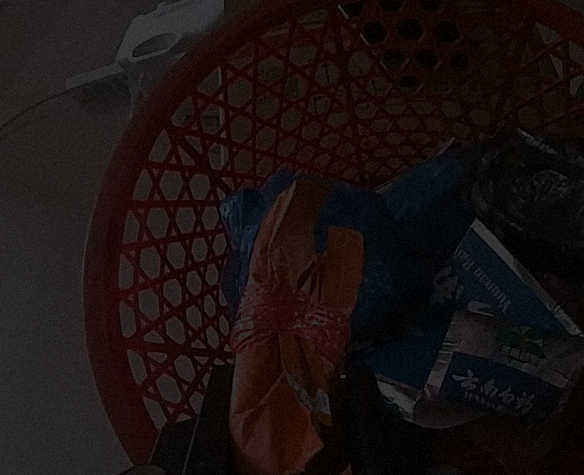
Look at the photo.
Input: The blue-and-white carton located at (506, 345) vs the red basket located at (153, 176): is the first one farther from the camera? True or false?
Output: False.
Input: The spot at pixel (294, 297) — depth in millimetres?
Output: ~117 mm.
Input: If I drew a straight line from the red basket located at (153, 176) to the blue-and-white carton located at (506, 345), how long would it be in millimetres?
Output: ~148 mm.
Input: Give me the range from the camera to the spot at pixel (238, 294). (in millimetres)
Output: ~211 mm.
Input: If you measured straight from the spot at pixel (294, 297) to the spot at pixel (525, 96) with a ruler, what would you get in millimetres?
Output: ~173 mm.
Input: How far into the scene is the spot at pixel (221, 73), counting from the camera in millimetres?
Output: ~210 mm.
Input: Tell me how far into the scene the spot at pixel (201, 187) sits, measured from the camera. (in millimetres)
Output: ~229 mm.
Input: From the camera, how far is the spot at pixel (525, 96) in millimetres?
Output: ~222 mm.
